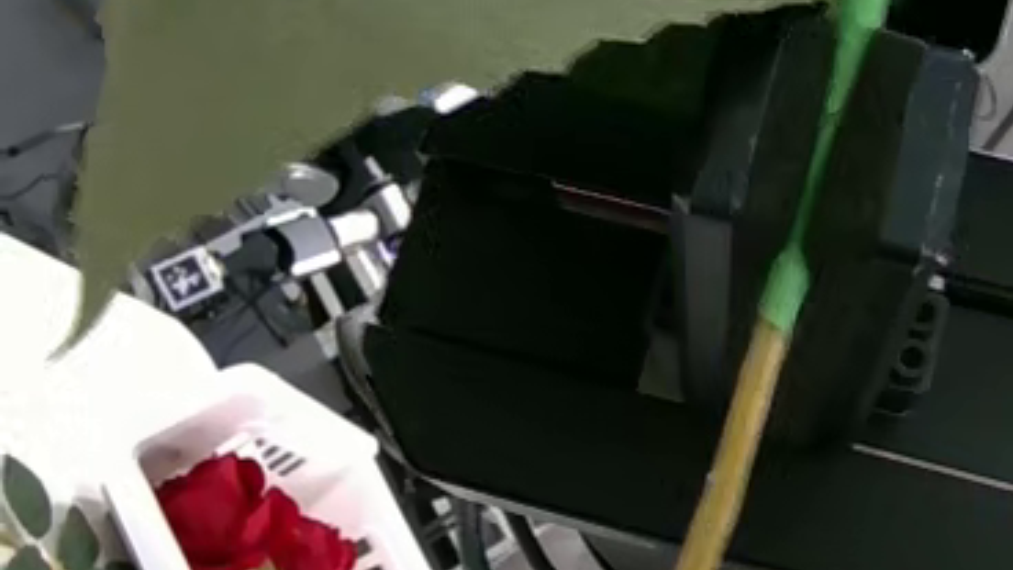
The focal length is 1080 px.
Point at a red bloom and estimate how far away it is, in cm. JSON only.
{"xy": [218, 516], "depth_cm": 63.0}
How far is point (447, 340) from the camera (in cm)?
15.2
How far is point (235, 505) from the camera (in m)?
0.637
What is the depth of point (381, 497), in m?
0.866
